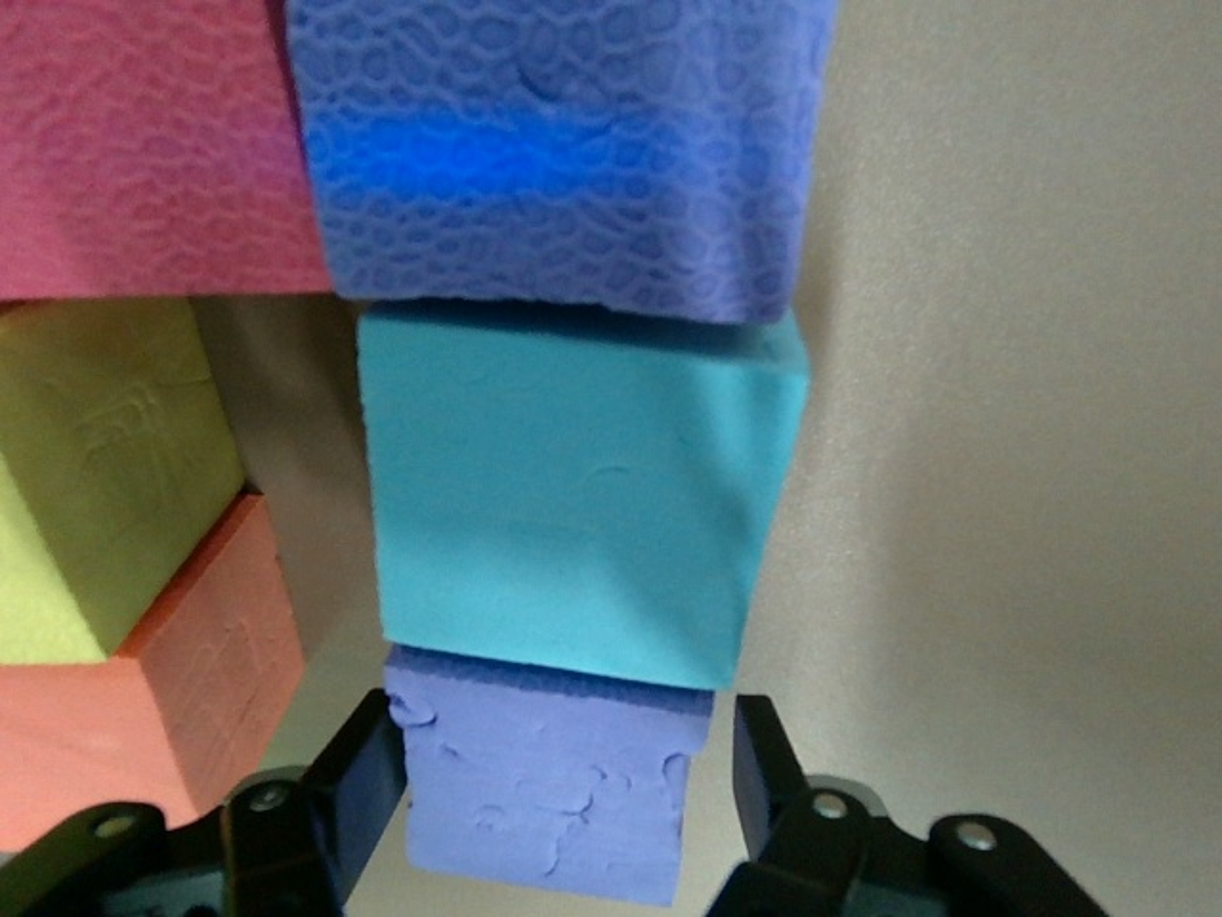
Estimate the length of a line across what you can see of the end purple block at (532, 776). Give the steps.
Actual size ≈ 5.5 cm
Endpoints: (405, 758), (684, 799)
Size in pixels = √((684 − 405)² + (799 − 758)²) = 282 px
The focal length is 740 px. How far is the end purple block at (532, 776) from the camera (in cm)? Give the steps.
Depth = focal length × actual size / size in pixels = 740 × 5.5 / 282 = 14.4 cm
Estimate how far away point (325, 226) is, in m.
0.090
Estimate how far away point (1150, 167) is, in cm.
12.9
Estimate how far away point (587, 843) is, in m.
0.149
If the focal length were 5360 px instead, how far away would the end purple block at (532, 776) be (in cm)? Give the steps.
Depth = focal length × actual size / size in pixels = 5360 × 5.5 / 282 = 104.5 cm
